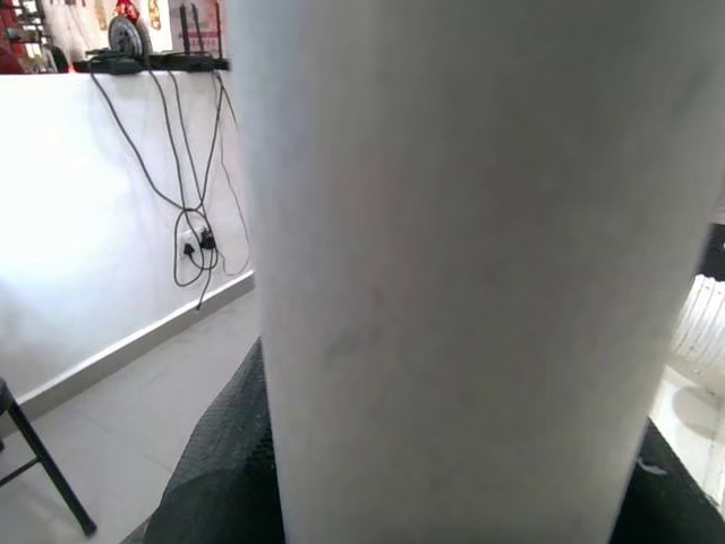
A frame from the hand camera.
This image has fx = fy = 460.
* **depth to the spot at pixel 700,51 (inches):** 1.6
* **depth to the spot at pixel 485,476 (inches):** 2.2
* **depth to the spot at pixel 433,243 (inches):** 1.8
